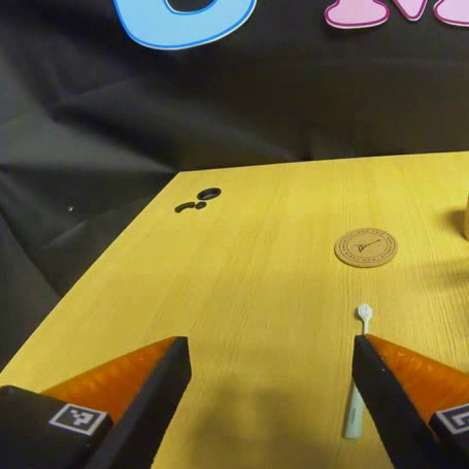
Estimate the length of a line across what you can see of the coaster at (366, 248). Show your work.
True size ≈ 8.7 cm
Edges: (335, 244), (397, 250)
Apparent size = √((397 − 335)² + (250 − 244)²) = 62 px
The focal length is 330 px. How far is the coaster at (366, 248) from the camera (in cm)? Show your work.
Distance from the camera = focal length × true size / apparent size = 330 × 8.7 / 62 = 46.3 cm
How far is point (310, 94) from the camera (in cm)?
62.3
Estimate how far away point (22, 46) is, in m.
0.55
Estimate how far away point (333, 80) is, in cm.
60.0
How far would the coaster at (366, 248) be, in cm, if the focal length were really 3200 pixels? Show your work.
Distance from the camera = focal length × true size / apparent size = 3200 × 8.7 / 62 = 449.0 cm
